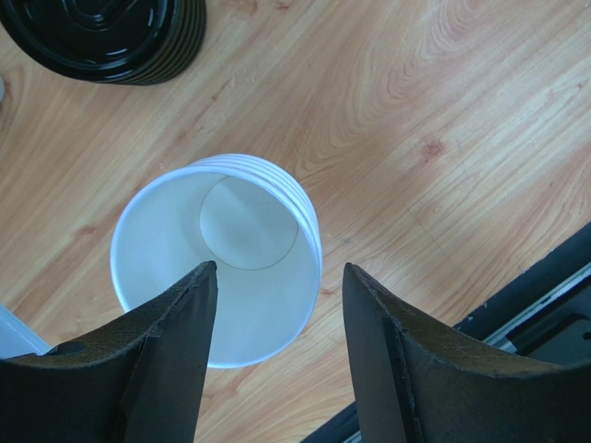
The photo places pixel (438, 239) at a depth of 30.4 cm.
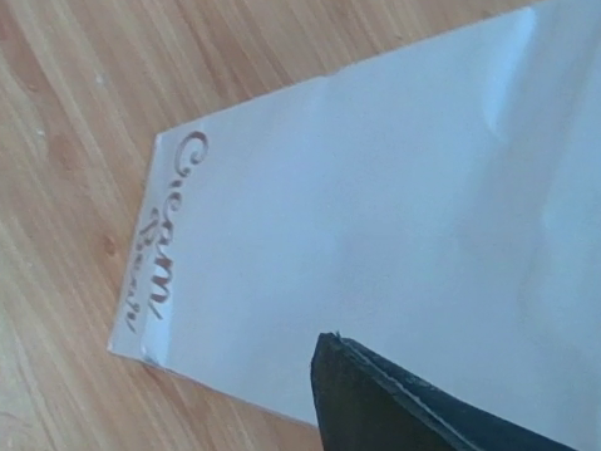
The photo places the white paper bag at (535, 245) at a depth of 18.3 cm.
